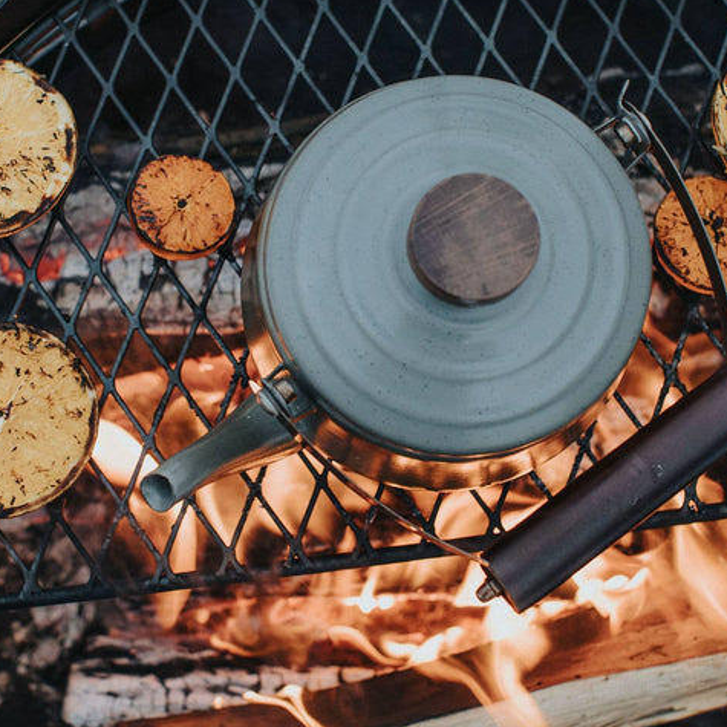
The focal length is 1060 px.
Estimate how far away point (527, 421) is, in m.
0.414
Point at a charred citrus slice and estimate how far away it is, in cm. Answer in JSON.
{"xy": [2, 420], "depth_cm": 48.4}
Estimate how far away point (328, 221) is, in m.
0.425
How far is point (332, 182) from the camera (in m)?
0.430
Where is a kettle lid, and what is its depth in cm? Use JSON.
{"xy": [472, 297], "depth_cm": 38.8}
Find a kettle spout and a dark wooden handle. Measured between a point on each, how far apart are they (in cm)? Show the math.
Kettle spout: pixel (221, 453), depth ≈ 40.7 cm
Dark wooden handle: pixel (473, 239), depth ≈ 38.8 cm
Gap in the image plane ≈ 12.4 cm
Depth gap = 40.7 − 38.8 = 1.9 cm
Distance = √(gap in the image plane² + depth gap²) = √(12.4² + 1.9²) = 12.5 cm
